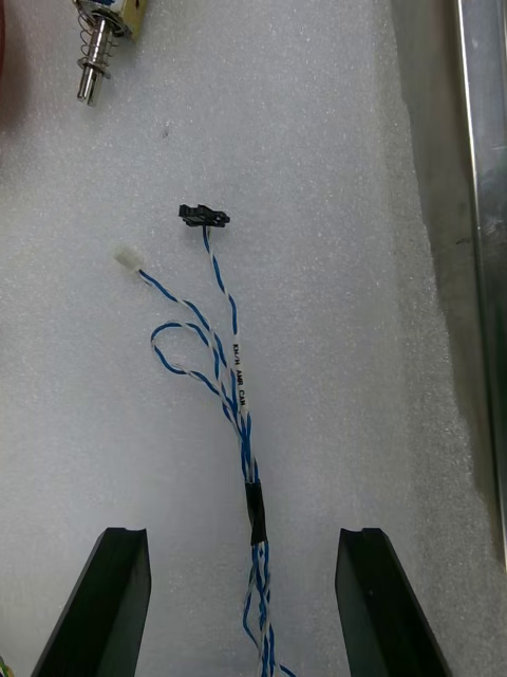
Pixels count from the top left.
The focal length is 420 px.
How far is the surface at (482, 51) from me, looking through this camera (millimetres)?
97
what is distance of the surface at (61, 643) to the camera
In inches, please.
2.8
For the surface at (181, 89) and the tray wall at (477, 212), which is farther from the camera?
surface at (181, 89)
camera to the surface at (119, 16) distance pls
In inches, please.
4.6
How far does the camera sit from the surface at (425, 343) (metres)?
0.128
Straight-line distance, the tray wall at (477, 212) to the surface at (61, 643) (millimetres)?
127
